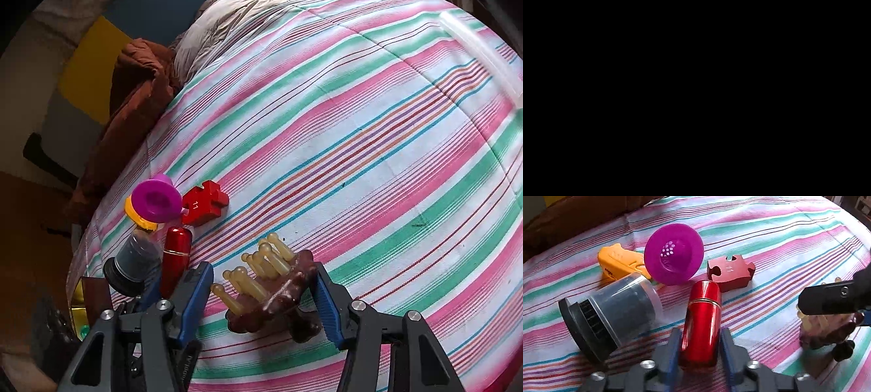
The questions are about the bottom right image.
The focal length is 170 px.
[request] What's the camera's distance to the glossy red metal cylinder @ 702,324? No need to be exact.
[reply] Somewhere near 11 cm.
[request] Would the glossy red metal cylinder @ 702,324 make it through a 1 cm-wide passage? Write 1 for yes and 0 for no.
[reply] 0
